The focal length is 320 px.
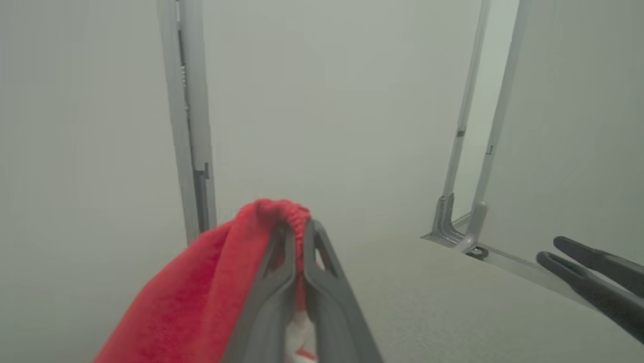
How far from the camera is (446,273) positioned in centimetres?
52.7

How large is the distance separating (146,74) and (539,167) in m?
1.12

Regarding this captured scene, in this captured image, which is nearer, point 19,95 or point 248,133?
point 19,95

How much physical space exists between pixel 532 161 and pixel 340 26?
0.76 metres

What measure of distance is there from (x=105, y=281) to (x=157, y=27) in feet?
1.47

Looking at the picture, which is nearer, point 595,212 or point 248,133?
point 248,133

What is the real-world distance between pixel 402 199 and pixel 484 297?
2.167 feet

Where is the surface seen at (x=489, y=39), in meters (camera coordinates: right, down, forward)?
(0.580, -0.490, 1.163)

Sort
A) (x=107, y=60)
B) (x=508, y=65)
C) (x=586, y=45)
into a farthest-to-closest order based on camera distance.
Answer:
1. (x=508, y=65)
2. (x=586, y=45)
3. (x=107, y=60)

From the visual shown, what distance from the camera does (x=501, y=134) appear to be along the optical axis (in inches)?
44.01

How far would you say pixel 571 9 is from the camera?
93.2 centimetres

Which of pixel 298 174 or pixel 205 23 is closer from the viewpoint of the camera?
pixel 205 23

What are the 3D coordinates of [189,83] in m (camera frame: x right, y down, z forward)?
(-0.238, -0.176, 0.575)

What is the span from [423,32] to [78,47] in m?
0.84

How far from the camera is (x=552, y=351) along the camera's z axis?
14.55 inches

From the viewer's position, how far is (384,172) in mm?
1010

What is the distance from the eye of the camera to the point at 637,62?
83.8 cm

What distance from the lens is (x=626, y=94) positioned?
86.6 cm

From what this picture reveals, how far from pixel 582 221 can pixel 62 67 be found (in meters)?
1.30

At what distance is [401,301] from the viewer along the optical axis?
44.4 cm

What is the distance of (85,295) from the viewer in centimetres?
52.3

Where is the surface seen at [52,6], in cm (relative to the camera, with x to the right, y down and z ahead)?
(-36.9, -24.2, 42.0)

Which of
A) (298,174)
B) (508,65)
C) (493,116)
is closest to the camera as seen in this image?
(298,174)
